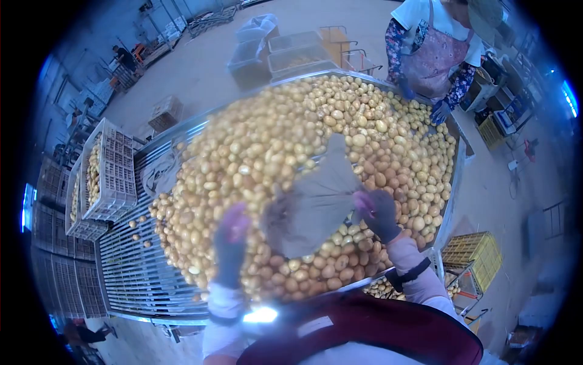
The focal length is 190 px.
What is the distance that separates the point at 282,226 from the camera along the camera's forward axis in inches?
22.57

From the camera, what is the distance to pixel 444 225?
0.52 m

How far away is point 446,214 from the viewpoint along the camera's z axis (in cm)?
53.8

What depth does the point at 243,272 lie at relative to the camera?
54.3 centimetres

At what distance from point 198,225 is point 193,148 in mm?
367

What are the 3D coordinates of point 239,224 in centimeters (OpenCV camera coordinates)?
(-11.7, 7.0, 33.1)

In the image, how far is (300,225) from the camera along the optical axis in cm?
58.7

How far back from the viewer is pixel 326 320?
0.897 ft

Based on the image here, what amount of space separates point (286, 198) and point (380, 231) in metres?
0.33

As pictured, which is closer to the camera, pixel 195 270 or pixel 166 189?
pixel 195 270

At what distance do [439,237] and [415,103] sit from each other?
0.66 metres

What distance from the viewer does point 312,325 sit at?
0.868 ft

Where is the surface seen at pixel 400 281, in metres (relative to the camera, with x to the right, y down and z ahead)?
(0.245, 0.236, 0.374)

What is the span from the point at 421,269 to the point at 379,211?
0.582ft

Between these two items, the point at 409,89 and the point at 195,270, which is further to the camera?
the point at 409,89

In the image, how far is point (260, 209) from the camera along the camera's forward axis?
61.8cm

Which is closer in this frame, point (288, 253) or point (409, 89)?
point (288, 253)

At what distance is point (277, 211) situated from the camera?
596 millimetres

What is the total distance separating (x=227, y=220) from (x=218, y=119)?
28.02 inches

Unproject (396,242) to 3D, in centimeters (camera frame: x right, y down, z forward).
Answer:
(21.7, 12.6, 37.6)

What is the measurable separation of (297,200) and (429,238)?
1.652 ft
